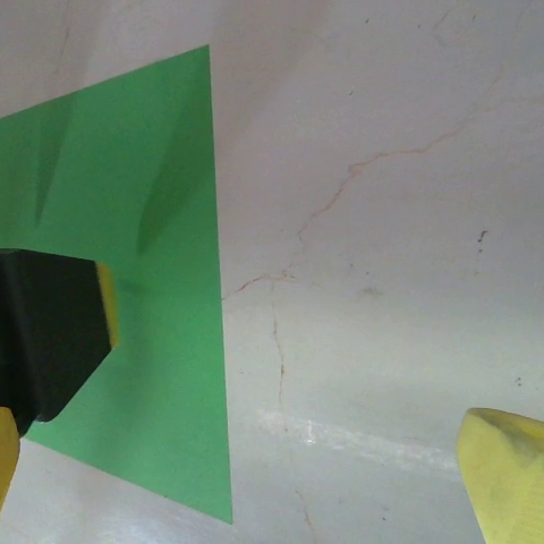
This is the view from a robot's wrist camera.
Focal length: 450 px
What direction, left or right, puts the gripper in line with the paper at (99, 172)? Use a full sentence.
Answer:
In this image, the paper at (99, 172) sits on the gripper's left.
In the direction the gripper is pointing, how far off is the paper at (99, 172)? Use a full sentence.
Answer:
Only counting the approach direction, the paper at (99, 172) is forward of the fingertip plane by 14.2 centimetres.
